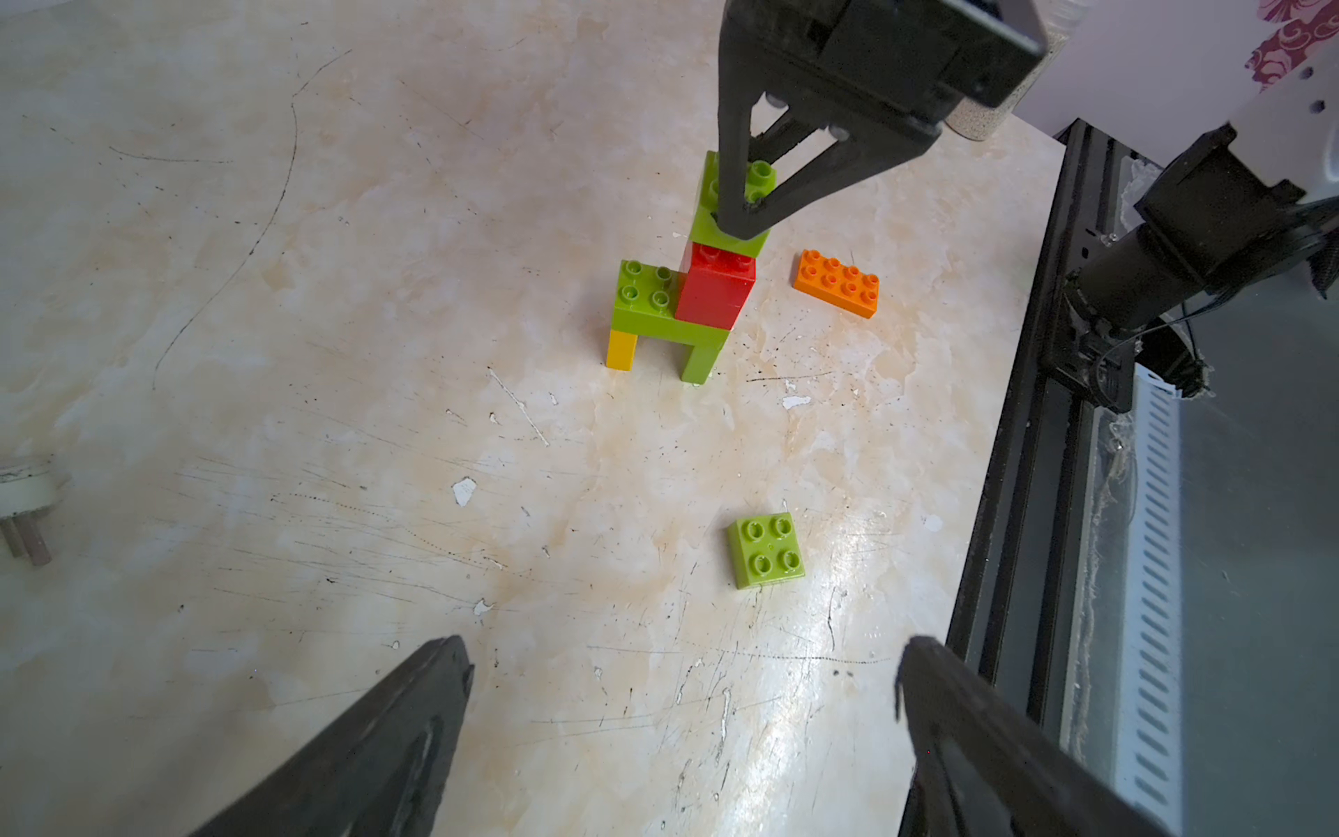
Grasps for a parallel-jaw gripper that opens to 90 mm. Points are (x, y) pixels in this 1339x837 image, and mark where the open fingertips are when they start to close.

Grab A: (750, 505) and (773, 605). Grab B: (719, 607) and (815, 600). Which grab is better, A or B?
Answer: A

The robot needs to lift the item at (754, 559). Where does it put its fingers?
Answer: [[713, 560], [803, 546]]

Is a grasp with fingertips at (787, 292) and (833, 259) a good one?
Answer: Yes

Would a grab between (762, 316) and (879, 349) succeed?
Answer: No

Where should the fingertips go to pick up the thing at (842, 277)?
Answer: [[833, 328], [842, 251]]

